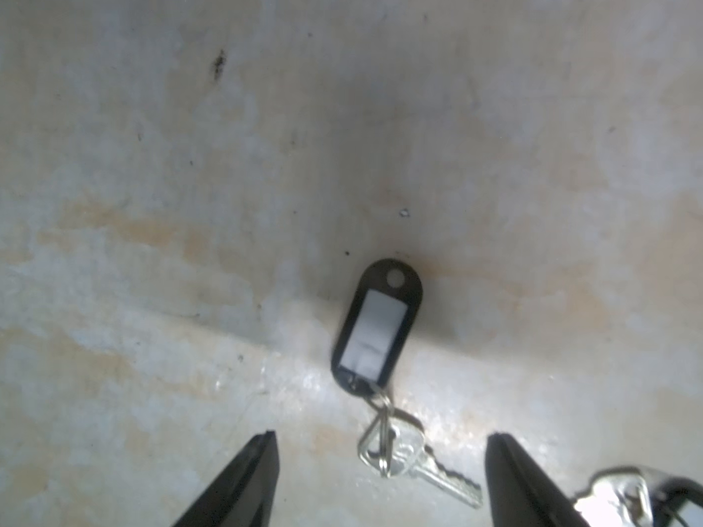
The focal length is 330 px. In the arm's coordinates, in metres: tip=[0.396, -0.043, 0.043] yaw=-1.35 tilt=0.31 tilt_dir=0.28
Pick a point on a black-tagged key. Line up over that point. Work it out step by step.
Black-tagged key: at (377, 323)
Where the gripper would land: (394, 393)
Gap right in the image ≈ -0.005 m
Gap up in the image ≈ 0.026 m
Image right, in the arm's axes = (cos(yaw), sin(yaw)) = (cos(-1.35), sin(-1.35)) = (0.219, -0.976)
Image up, in the arm's axes = (-sin(yaw), cos(yaw)) = (0.976, 0.219)
Move = gap right × image right + gap up × image up = -0.005 × (0.219, -0.976) + 0.026 × (0.976, 0.219) = (0.024, 0.011) m
New position = tip + move = (0.396, -0.043) + (0.024, 0.011) = (0.420, -0.032) m
Length of the move = √(0.024² + 0.011²) = 0.026 m
Already lined up (within 0.02 m)? 0.026 ≥ 0.02, so no
